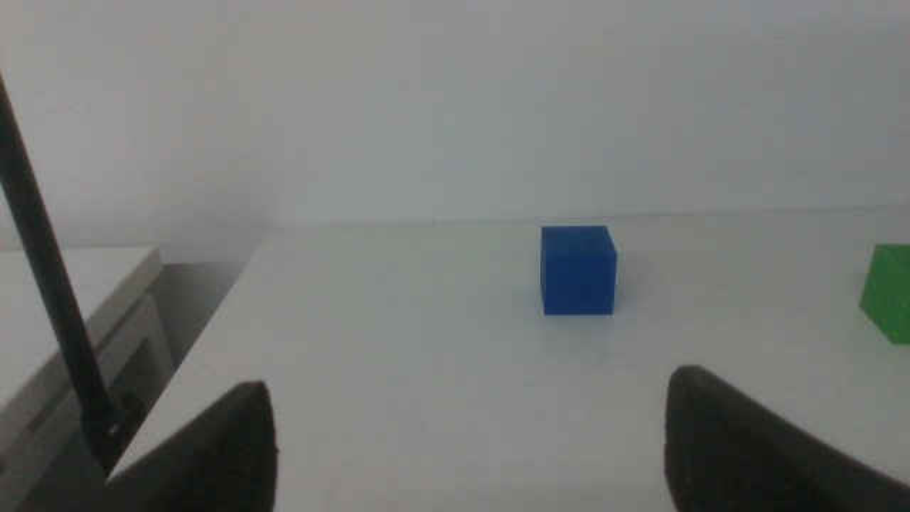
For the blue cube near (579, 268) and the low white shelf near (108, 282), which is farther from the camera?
low white shelf
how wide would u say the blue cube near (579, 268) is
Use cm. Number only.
5.4
